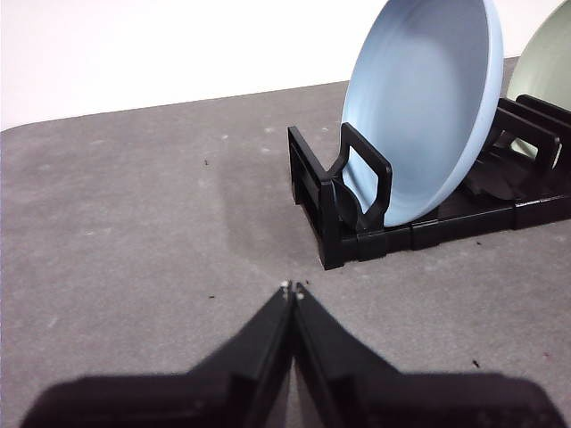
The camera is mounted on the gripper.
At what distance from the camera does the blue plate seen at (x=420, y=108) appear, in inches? Around 13.3 inches
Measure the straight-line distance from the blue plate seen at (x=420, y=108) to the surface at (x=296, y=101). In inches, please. Around 15.2 inches
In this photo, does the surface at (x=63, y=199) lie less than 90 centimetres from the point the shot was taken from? Yes
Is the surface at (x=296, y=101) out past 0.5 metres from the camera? Yes
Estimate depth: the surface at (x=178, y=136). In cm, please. Around 59.3 centimetres
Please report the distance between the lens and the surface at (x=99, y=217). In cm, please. Around 41.5 centimetres
